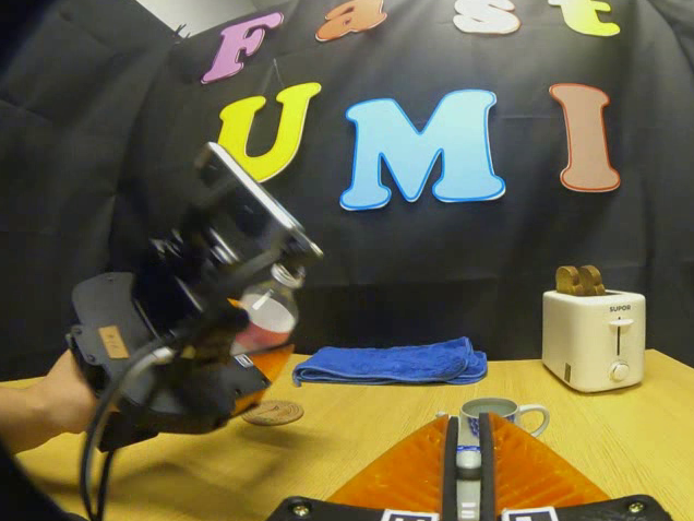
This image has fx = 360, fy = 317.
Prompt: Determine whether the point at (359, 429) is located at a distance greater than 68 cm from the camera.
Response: No.

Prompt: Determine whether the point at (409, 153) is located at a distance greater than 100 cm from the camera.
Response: No.

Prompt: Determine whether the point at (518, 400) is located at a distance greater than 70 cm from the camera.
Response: No.

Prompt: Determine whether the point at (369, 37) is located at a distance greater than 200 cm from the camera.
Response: No.

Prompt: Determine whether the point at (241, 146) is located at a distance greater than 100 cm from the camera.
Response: No.

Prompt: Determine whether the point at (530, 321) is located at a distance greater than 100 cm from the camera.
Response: No.

